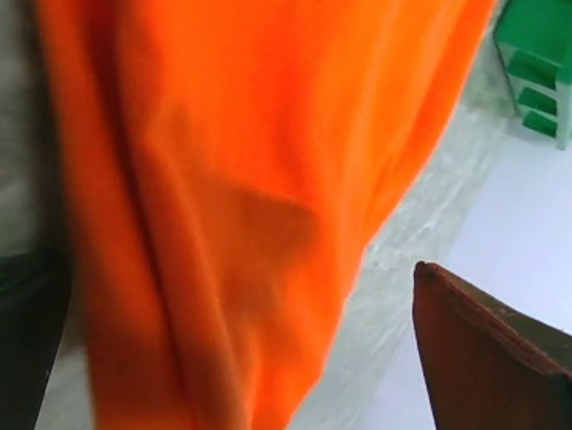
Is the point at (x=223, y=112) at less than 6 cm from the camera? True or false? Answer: False.
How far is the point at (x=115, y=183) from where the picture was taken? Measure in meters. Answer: 0.120 m.
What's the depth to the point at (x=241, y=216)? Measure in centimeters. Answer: 15.1 cm.
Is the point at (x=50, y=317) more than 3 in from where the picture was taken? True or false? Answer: True.
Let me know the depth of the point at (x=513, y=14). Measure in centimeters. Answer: 40.9 cm.
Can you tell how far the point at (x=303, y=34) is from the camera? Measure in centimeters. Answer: 14.4 cm.
